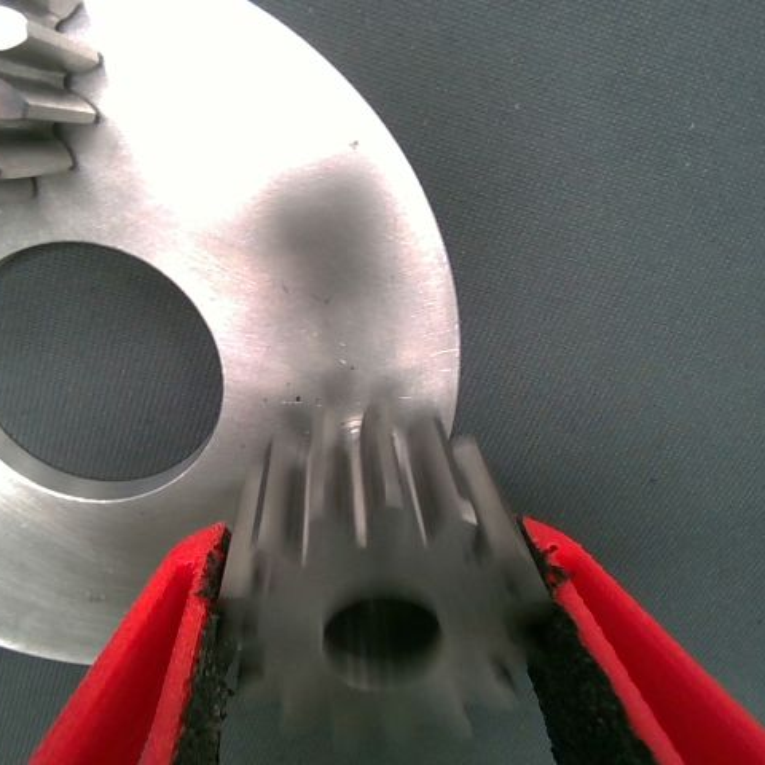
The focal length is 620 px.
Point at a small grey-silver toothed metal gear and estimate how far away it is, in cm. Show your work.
Location: (381, 590)
Edges: (223, 588), (532, 560)
Span in pixels = sqrt((532 - 223)^2 + (588 - 560)^2) = 310 px
Actual span ≈ 3.8 cm
Depth = focal length * actual span / span in pixels = 620 * 3.8 / 310 = 7.6 cm
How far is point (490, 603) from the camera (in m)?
0.076
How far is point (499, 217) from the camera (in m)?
0.105
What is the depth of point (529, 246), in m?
0.107
